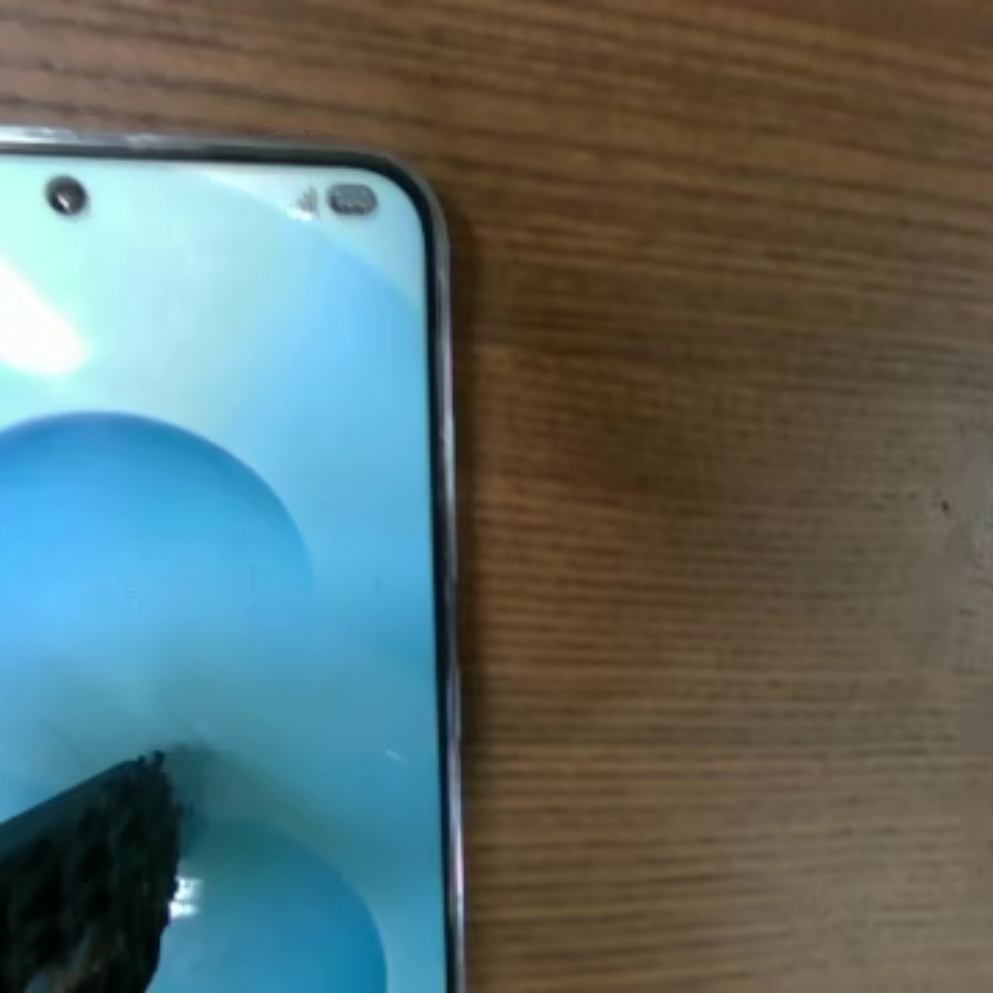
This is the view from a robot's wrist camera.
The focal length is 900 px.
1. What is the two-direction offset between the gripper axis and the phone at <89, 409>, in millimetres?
51 left, then 41 up
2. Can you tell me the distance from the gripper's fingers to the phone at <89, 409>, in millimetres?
67
